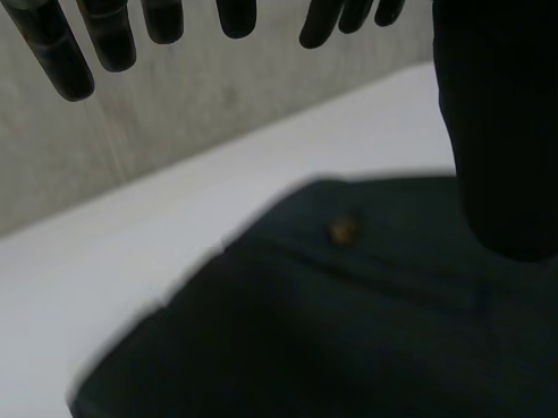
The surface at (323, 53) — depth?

798 millimeters

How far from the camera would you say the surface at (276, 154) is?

649 millimeters

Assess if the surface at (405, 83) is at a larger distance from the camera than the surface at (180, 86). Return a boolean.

true

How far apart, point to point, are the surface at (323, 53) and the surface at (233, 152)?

266 millimeters

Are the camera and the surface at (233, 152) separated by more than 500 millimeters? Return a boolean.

true

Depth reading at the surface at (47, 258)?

509 millimeters

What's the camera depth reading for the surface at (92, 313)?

407 millimeters

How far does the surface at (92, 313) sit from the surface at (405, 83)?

676 millimeters

